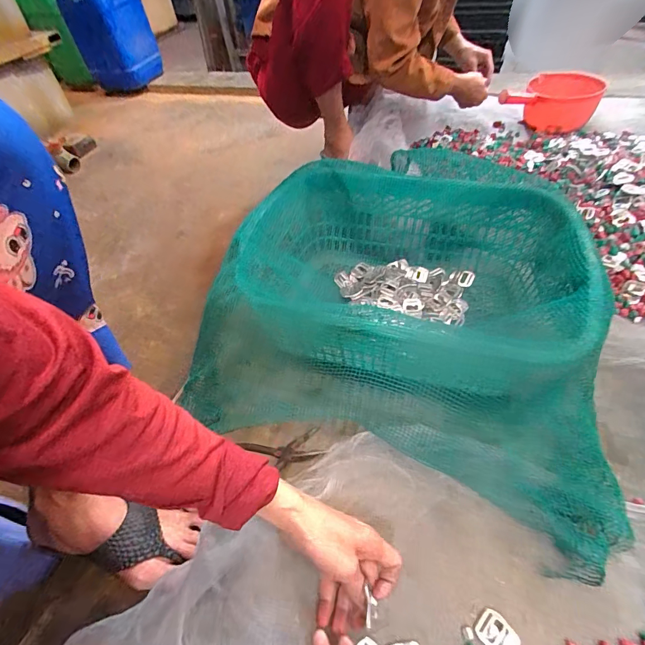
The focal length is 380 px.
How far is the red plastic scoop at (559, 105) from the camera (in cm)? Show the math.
Opposite edges: (498, 94), (604, 94)
True size ≈ 29.3 cm
Size in the image = 604 - 498 = 106 px
Distance = focal length × true size / size in the image = 380 × 29.3 / 106 = 105.0 cm
